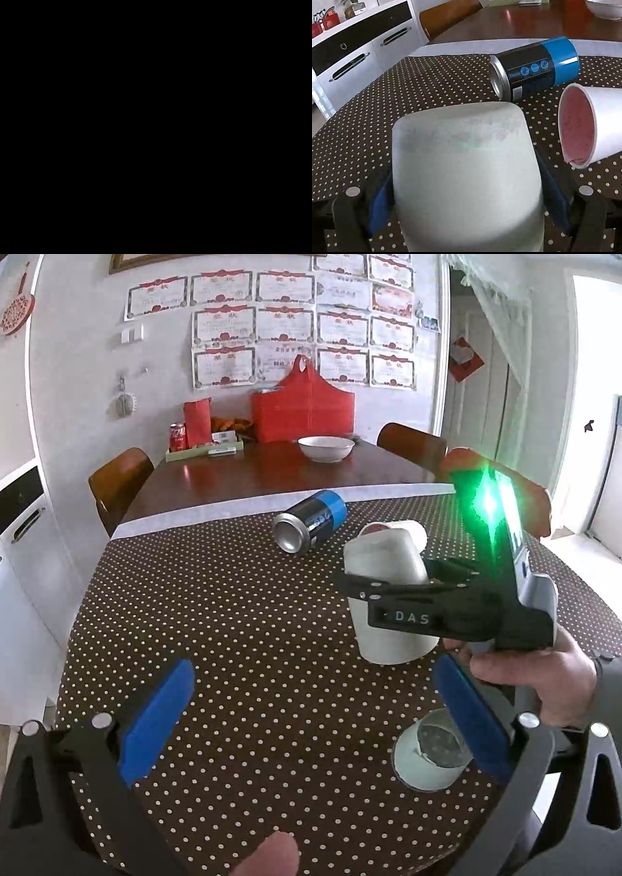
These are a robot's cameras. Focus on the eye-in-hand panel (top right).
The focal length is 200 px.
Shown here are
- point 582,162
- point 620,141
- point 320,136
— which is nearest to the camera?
point 620,141

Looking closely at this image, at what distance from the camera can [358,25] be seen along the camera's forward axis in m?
1.00

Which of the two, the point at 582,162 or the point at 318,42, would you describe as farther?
the point at 318,42

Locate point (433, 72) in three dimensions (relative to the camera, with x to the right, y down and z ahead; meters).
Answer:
(-0.067, -0.107, 0.394)

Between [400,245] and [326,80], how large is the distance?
1105 millimetres

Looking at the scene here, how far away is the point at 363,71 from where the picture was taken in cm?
111.6

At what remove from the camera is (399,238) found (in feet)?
0.52

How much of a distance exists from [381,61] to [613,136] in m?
1.37

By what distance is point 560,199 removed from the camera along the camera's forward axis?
0.242ft

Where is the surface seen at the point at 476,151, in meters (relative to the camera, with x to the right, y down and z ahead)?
(0.003, 0.010, 0.078)

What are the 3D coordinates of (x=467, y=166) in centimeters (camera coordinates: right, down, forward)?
(0.0, 1.5, 7.7)

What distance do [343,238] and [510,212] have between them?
0.06 metres

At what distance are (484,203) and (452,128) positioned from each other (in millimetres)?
32

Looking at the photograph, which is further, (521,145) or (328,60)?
(328,60)

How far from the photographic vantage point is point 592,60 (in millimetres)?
296

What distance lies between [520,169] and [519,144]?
0.036 ft

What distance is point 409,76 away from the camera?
1.335ft

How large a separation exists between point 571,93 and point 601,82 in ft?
0.44

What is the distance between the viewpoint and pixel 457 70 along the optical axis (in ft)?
1.22

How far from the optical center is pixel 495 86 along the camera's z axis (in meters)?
0.27

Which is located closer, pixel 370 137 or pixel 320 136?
pixel 370 137

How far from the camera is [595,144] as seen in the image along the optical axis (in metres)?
0.13

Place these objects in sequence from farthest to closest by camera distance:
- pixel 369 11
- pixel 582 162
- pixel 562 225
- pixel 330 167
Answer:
pixel 369 11 → pixel 330 167 → pixel 582 162 → pixel 562 225
